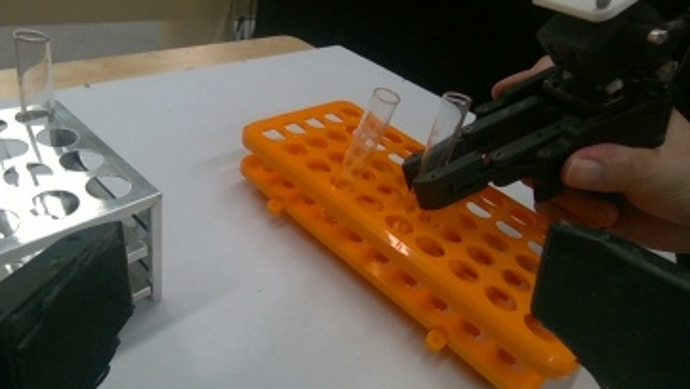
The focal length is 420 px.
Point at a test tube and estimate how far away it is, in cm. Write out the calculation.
Location: (33, 54)
Opposite edges: (32, 30), (36, 118)
Apparent size = √((36 − 32)² + (118 − 30)²) = 88 px
Real size ≈ 4.1 cm
Distance = focal length × real size / apparent size = 420 × 4.1 / 88 = 19.6 cm
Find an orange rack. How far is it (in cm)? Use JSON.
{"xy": [448, 260], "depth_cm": 23.0}
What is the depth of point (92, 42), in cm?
210.0
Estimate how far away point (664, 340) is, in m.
0.066
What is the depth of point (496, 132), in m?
0.256
